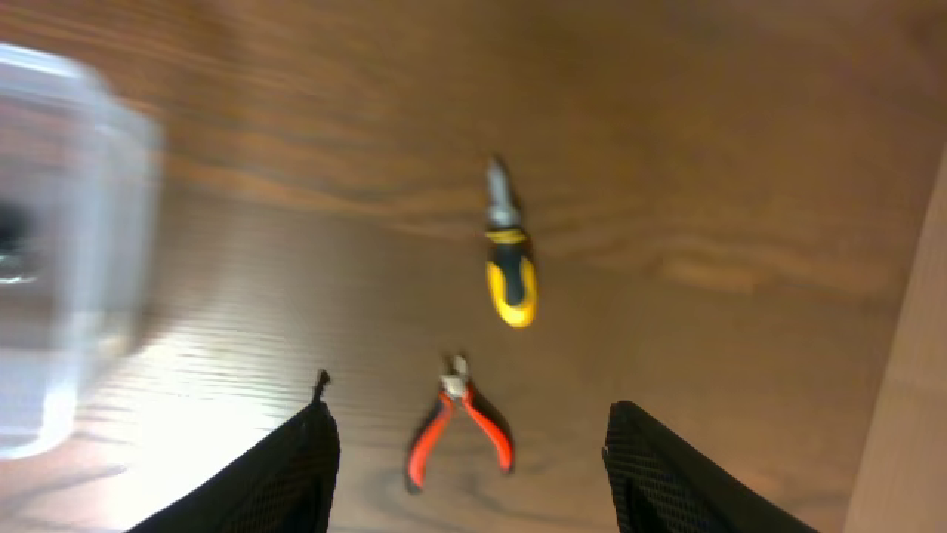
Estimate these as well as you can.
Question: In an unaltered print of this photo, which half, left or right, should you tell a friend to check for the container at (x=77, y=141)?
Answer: left

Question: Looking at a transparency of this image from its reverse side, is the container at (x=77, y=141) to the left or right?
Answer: right

